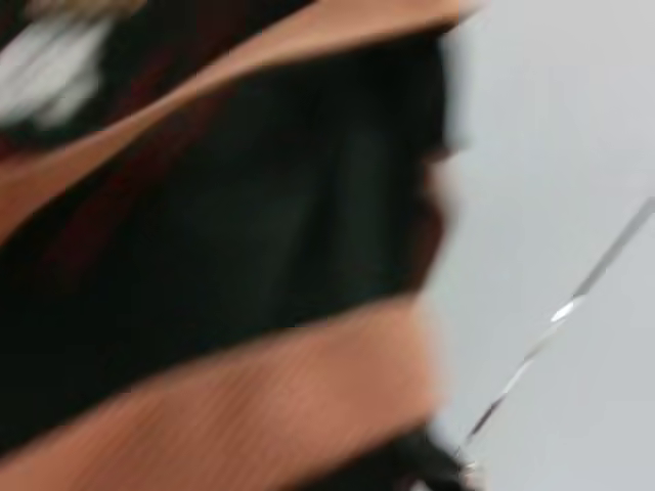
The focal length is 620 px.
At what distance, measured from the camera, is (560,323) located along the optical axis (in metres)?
0.57

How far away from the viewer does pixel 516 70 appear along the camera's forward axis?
667 mm

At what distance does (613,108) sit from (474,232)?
190mm

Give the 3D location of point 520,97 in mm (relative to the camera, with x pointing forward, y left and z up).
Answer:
(657, -196, 157)

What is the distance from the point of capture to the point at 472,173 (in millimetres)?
641

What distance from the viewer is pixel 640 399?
1.717 ft

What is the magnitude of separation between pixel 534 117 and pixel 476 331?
23.5cm

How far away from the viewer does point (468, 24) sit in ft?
2.28

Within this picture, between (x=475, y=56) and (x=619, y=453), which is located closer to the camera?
(x=619, y=453)

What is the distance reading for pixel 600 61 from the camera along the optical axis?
650 millimetres

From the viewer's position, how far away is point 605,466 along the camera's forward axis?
0.51 m

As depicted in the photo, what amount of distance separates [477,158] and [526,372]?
0.23 metres

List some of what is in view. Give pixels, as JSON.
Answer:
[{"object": "strap", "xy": [256, 399]}, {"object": "bag", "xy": [256, 205]}]

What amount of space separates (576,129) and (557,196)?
0.08 meters

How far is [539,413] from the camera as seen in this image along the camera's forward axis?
53.9cm

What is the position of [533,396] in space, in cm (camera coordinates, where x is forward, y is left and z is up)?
(54.7, -17.4, -13.1)
